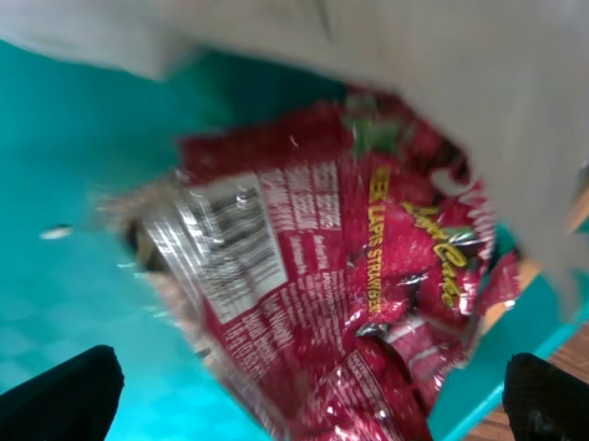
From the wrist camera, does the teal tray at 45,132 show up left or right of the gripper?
Left.
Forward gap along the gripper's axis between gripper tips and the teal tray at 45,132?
Roughly 2.0 centimetres.
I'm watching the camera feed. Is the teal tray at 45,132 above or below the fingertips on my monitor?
Above.
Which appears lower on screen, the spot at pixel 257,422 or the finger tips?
The spot at pixel 257,422.
